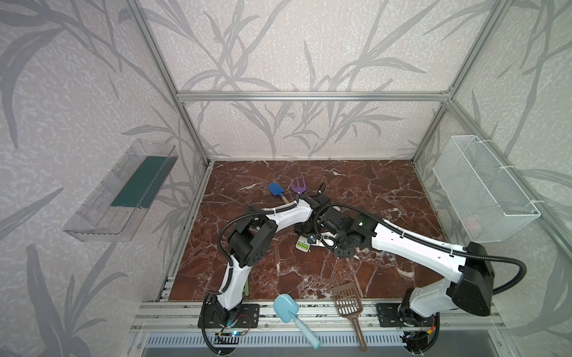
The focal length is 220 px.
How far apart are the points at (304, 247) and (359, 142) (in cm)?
65.2
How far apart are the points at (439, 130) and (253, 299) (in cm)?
113.2
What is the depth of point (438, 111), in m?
1.03
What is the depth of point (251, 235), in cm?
55.4
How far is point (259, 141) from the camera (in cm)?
119.6
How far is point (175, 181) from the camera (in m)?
1.01
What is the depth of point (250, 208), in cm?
56.2
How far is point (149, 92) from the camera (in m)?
0.83
